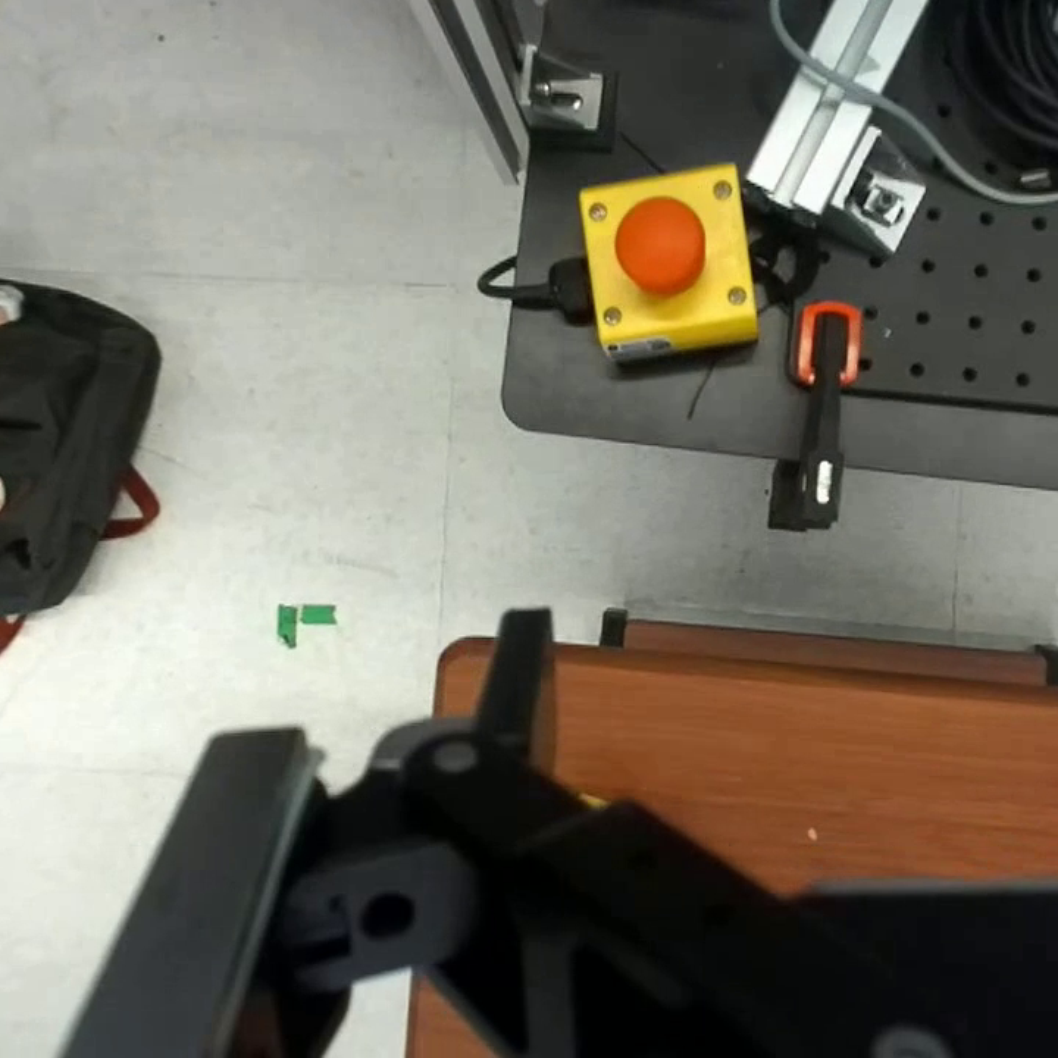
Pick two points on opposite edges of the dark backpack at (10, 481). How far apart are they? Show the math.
Physical span ≈ 45.3 cm
Edge pixels: (4, 647), (19, 282)
Span in pixels = sqrt((19 - 4)^2 + (647 - 282)^2) = 365 px
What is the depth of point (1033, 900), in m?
0.096
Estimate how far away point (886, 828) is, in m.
0.533
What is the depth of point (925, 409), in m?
0.539
